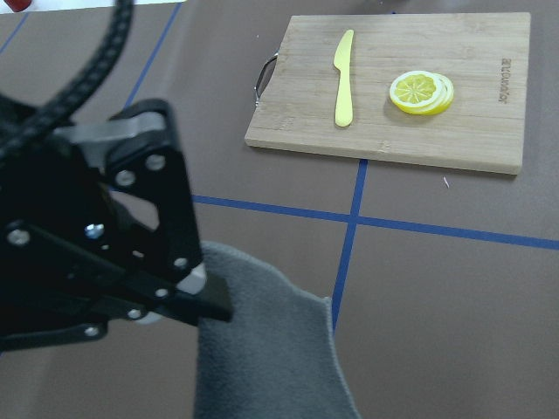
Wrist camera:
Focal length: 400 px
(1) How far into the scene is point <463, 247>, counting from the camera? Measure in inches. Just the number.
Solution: 16.4
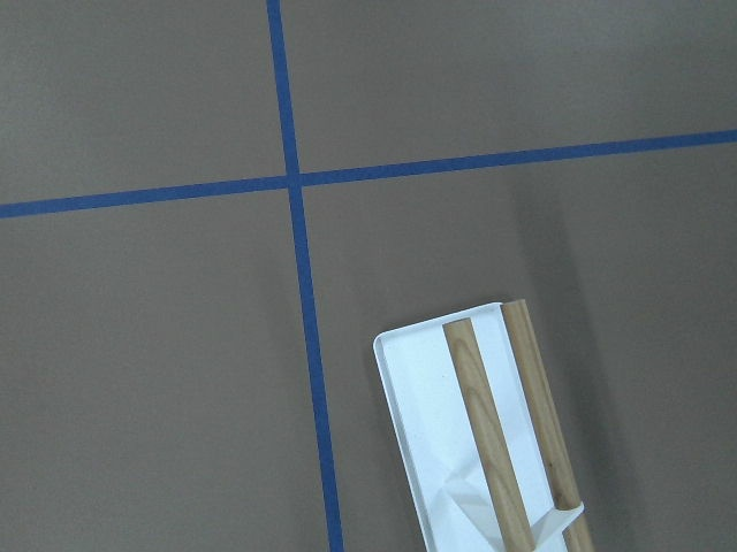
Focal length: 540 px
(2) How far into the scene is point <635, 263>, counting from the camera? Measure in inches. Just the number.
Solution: 16.4
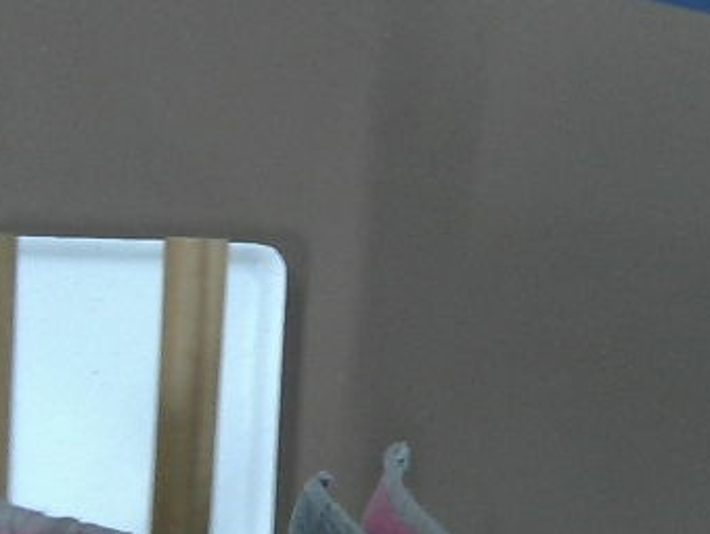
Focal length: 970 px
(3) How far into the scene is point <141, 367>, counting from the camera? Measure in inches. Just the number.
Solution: 12.4
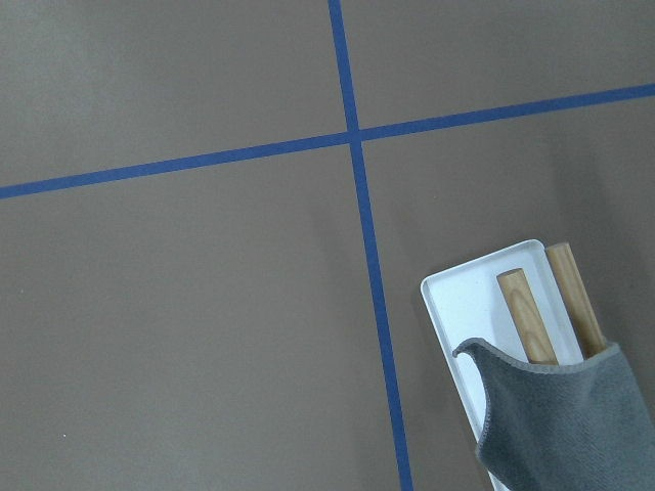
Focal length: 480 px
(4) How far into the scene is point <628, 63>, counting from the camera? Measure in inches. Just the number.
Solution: 15.4
